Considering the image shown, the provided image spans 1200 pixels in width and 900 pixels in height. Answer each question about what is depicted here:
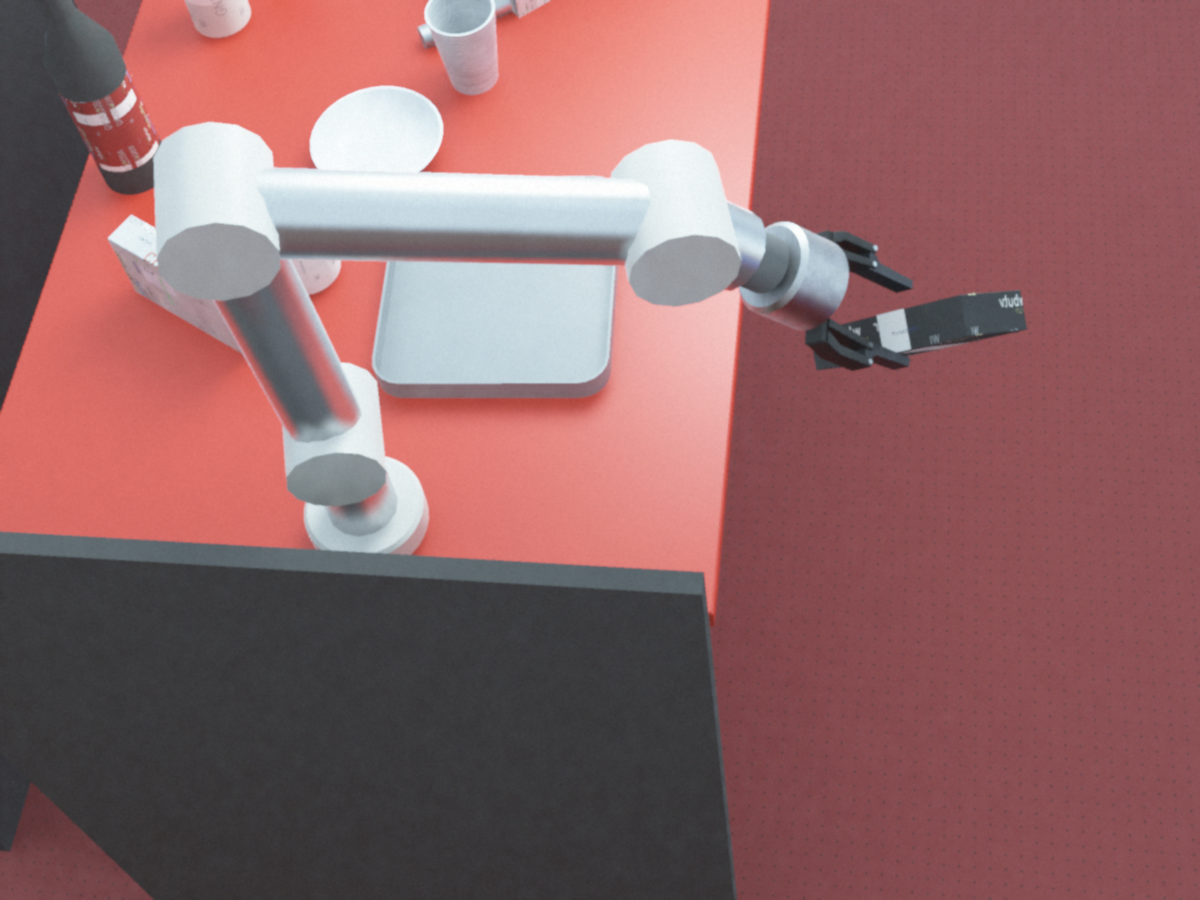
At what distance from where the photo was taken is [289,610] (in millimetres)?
1471

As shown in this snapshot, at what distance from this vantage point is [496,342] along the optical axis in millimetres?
1796

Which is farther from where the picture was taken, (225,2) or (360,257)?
(225,2)

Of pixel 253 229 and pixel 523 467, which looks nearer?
pixel 253 229

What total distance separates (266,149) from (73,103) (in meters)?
0.620

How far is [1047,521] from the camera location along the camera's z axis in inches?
104.27

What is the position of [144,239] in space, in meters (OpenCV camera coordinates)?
(-0.469, -0.217, 1.796)

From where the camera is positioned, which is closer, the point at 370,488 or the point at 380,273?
the point at 370,488

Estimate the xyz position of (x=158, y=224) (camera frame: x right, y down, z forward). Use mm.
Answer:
(-319, -163, 1262)

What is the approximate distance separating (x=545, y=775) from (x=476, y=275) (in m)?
0.525

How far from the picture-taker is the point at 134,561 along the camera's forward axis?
1.423 meters

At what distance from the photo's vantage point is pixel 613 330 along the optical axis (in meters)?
1.786

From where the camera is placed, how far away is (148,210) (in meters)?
1.940

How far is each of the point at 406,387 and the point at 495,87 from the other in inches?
16.73

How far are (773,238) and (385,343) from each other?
0.532m

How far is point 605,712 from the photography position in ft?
5.193

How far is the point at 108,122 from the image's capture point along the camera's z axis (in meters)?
1.856
